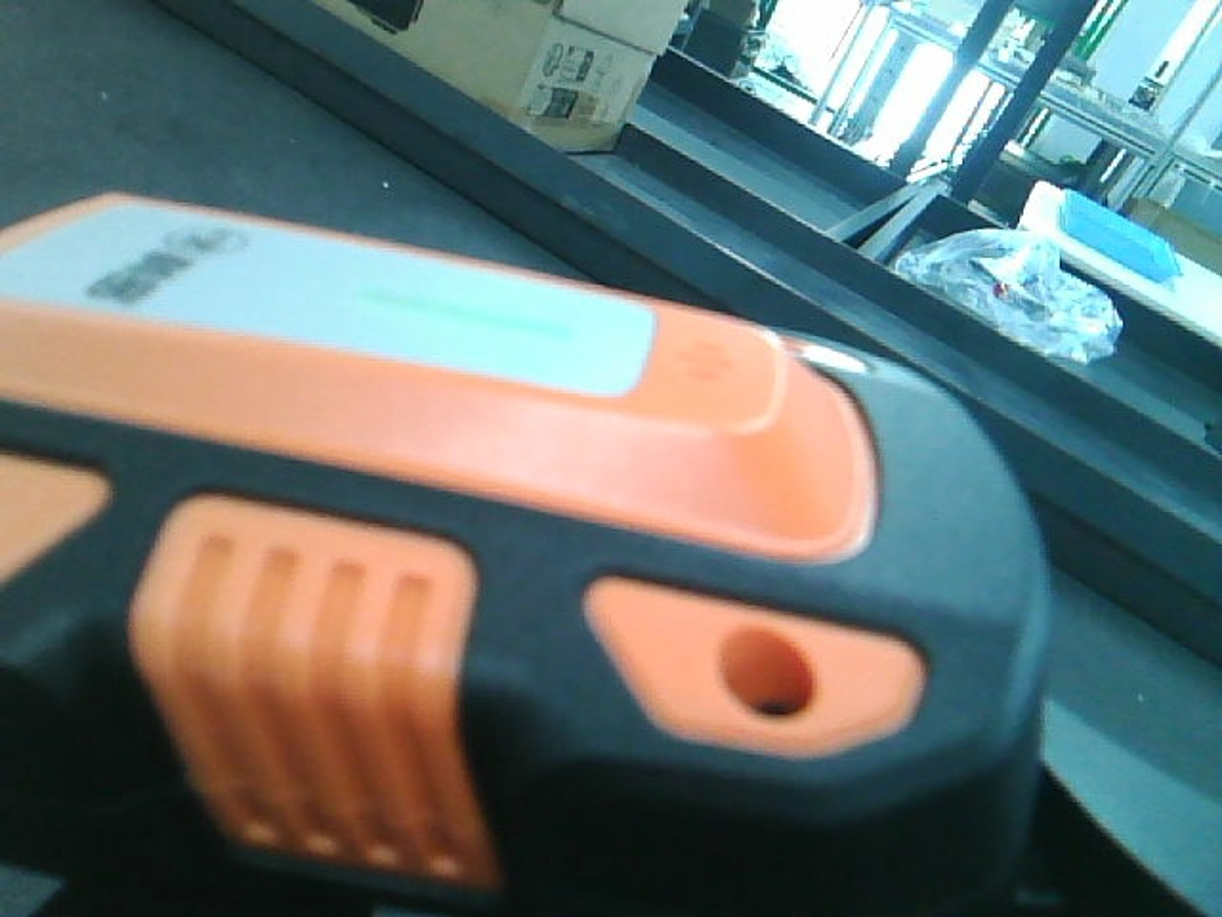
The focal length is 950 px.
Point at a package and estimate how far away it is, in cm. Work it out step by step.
Position in the image: (999, 272)
Edges: (942, 239), (1116, 338)
Apparent span = sqrt((1116 - 942)**2 + (338 - 239)**2) = 200 px
Physical span ~ 27.2 cm
Depth = focal length * physical span / apparent span = 950 * 27.2 / 200 = 129.2 cm
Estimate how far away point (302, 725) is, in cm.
6.0
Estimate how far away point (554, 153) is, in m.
0.741
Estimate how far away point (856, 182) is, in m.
1.544
